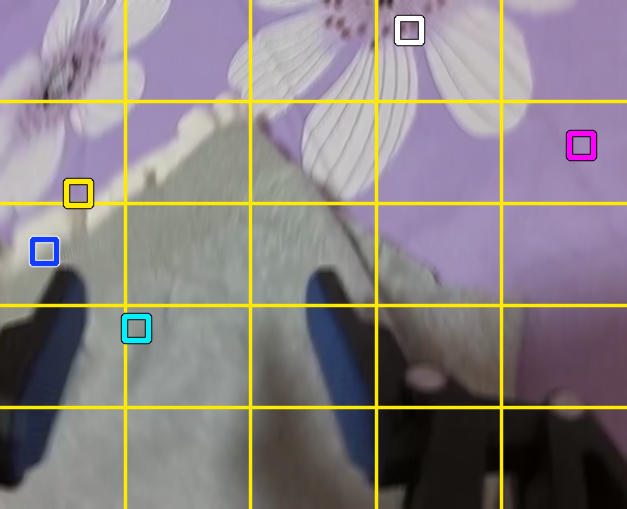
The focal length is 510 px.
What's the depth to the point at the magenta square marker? The camera is 7.4 inches from the point at the magenta square marker.
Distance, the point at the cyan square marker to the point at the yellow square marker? 4.7 inches
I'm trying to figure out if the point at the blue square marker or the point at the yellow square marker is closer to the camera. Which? The point at the blue square marker.
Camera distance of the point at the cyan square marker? Around 9.2 inches.
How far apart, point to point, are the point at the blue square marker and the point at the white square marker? Just about 9.3 inches.
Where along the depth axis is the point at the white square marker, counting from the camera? It's 9.7 inches away.
